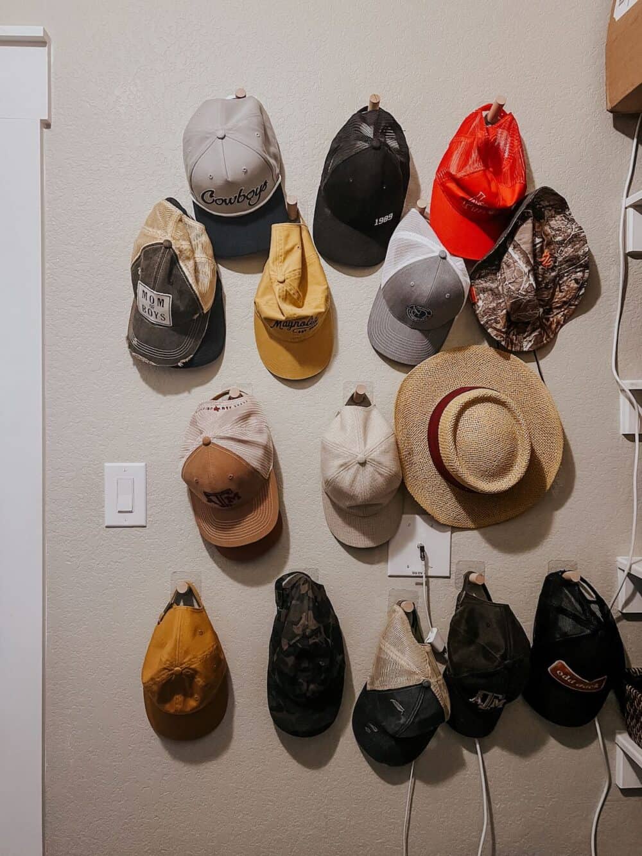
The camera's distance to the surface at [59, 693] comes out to 138 centimeters.
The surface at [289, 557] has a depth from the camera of 139 centimeters.
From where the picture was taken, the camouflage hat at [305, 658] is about 132 centimeters away.
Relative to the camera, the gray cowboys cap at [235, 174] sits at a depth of 128 centimeters.
